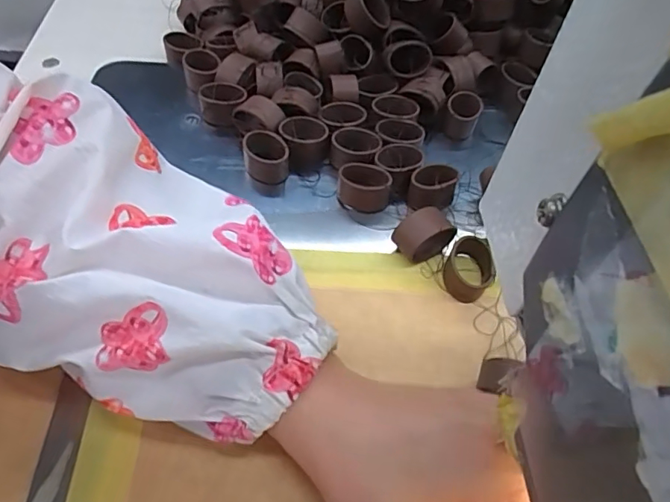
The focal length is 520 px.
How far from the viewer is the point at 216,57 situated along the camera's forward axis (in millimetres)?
367

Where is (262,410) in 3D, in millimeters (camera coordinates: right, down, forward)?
(-26, 58, 188)

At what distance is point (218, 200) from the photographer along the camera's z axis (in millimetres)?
246

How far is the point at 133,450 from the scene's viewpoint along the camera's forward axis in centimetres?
22.3

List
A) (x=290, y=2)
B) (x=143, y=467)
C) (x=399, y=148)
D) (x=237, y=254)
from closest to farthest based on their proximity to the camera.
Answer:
(x=237, y=254), (x=143, y=467), (x=399, y=148), (x=290, y=2)

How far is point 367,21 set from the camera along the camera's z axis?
365mm

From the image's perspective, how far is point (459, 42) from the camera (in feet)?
1.25

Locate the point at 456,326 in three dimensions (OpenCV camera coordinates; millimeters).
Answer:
(64, 40, 273)

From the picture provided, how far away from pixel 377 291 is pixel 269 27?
22.9 centimetres

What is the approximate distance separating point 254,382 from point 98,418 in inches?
3.50

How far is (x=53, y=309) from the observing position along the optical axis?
187mm

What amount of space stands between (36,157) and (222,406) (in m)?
0.12

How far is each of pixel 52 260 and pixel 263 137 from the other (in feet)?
0.54

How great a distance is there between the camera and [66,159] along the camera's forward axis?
20.7 centimetres

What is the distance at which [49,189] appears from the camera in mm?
200

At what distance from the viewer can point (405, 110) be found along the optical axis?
1.137 feet

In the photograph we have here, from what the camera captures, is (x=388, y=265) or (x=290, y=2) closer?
(x=388, y=265)

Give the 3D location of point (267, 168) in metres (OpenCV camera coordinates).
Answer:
(-0.041, -0.050, 0.315)

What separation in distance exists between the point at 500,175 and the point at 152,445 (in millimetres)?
180

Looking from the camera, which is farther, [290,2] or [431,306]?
[290,2]

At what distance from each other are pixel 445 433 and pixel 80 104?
19.4 centimetres

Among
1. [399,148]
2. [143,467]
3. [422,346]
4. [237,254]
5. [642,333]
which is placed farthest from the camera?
[399,148]
